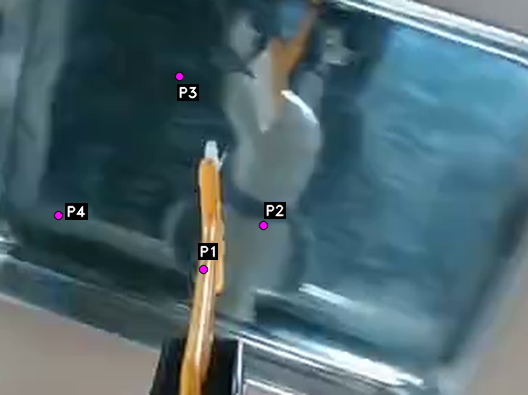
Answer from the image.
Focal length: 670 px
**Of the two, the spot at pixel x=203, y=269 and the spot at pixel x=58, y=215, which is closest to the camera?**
The spot at pixel x=203, y=269.

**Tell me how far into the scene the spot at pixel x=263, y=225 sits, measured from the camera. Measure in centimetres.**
34.0 centimetres.

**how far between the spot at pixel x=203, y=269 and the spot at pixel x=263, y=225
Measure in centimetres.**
16.9 centimetres.

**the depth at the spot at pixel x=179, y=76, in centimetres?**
31.4 centimetres.

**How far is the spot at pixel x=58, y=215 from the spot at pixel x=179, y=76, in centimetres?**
10.4 centimetres.

